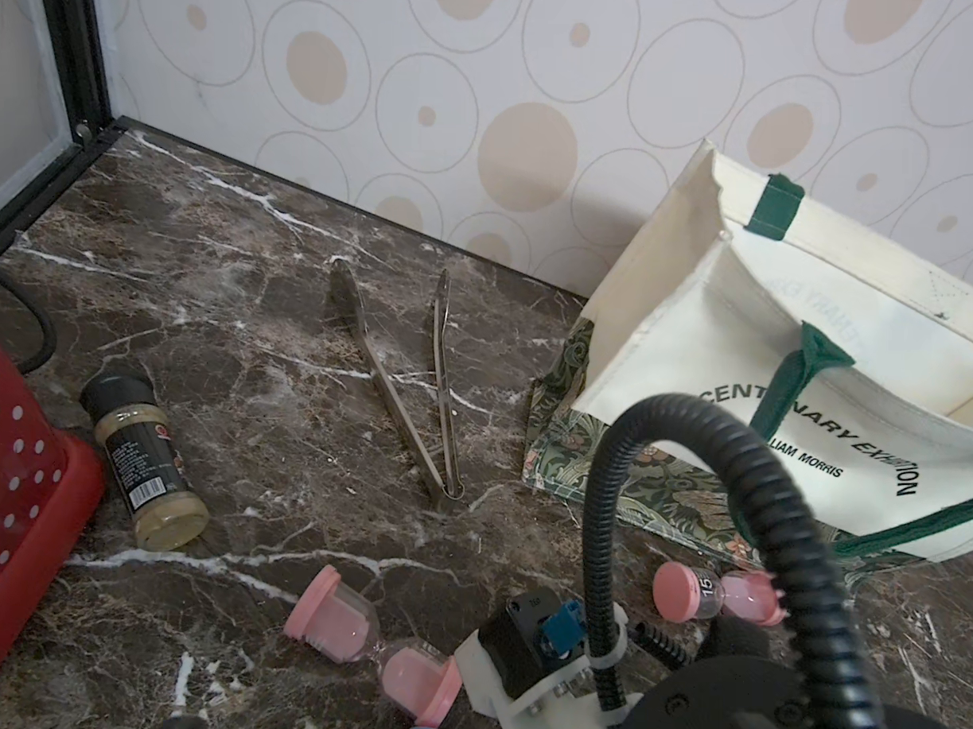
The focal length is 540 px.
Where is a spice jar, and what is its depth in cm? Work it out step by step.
Pixel: (143, 456)
Opposite edges: (110, 371), (180, 546)
Size in pixels = sqrt((180 - 110)^2 + (546 - 371)^2) = 188 px
Real size: about 11.3 cm
Depth = focal length * real size / size in pixels = 540 * 11.3 / 188 = 32.5 cm
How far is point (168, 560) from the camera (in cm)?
32.3
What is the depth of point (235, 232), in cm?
49.3
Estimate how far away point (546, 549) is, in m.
0.42
